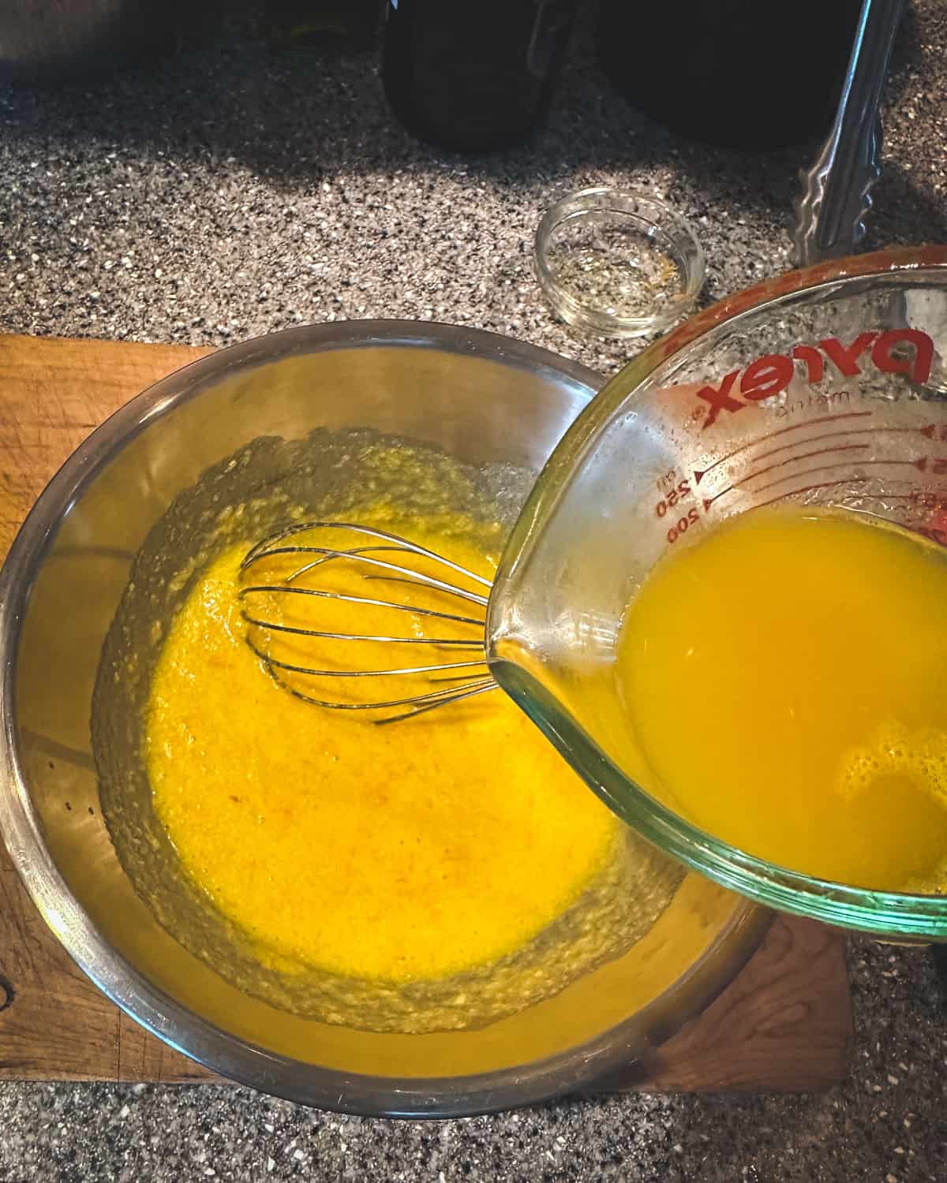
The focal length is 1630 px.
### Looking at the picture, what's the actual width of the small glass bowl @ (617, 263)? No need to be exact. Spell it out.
seven centimetres

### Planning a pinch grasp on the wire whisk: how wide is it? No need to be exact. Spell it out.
seven centimetres

